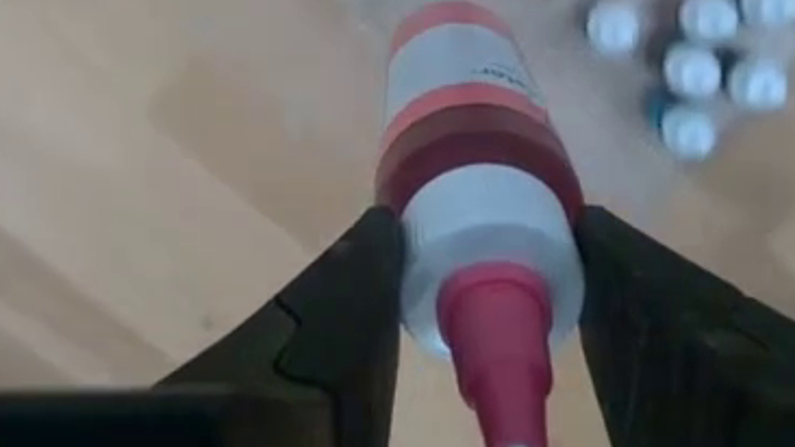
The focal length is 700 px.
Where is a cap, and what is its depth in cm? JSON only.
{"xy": [494, 296], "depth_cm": 9.0}
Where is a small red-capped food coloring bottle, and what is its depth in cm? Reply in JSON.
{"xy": [474, 174], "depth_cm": 10.3}
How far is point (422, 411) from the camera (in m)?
0.342
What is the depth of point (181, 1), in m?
0.298
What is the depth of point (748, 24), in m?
0.258
